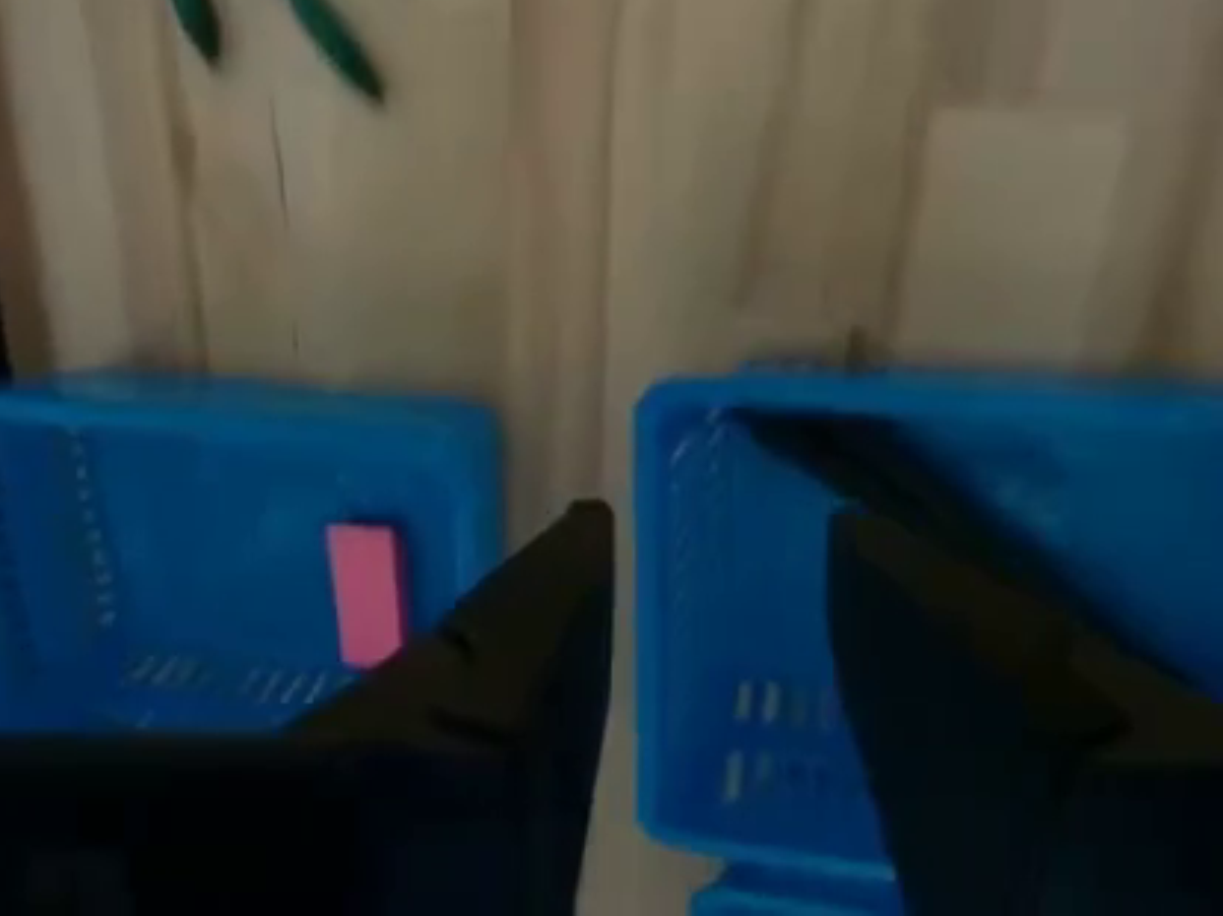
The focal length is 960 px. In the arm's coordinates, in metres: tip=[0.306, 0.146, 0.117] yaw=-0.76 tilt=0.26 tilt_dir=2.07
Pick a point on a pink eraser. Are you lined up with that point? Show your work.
Pink eraser: pixel (364, 545)
Going straight down, the gripper lands at: (804, 384)
Offset right in the image ≈ -0.121 m
Offset up in the image ≈ -0.064 m
Image right, in the arm's axes = (cos(yaw), sin(yaw)) = (cos(-0.76), sin(-0.76)) = (0.725, -0.689)
Image up, in the arm's axes = (-sin(yaw), cos(yaw)) = (0.689, 0.725)
Move = offset right × image right + offset up × image up = -0.121 × (0.725, -0.689) + (-0.064) × (0.689, 0.725) = (-0.132, 0.037) m
New position = tip + move = (0.306, 0.146) + (-0.132, 0.037) = (0.174, 0.183) m
Distance to move = √((-0.132)² + 0.037²) = 0.137 m
Lined up (within 0.02 m)? 0.137 ≥ 0.02, so no
